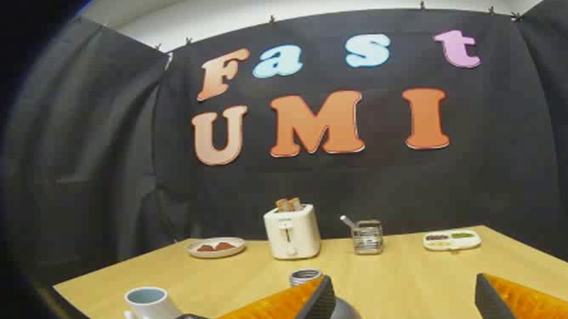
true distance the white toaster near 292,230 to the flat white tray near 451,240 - 45.2 cm.
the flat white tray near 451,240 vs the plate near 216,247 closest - The flat white tray.
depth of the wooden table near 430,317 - 30.6 cm.
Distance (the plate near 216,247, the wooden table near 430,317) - 77.4 cm.
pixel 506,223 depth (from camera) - 71.7 cm.
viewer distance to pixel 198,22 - 155.5 cm.
